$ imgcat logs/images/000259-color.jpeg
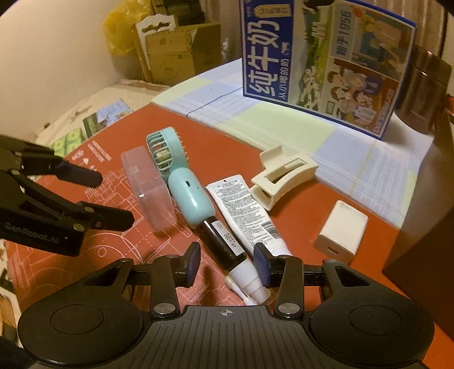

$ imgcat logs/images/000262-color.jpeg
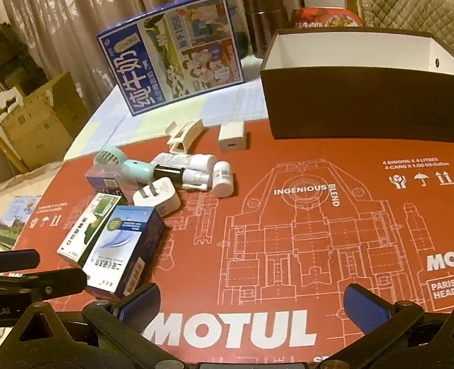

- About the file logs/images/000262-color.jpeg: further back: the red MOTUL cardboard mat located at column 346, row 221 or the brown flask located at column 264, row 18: brown flask
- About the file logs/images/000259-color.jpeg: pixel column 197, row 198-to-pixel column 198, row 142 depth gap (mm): 109
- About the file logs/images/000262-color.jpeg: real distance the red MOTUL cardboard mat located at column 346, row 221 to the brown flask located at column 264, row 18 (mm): 591
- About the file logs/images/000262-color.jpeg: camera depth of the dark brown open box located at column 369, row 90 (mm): 337
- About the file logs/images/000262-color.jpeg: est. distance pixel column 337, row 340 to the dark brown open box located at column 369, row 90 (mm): 313
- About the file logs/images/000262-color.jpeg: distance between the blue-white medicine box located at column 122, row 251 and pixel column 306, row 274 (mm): 200
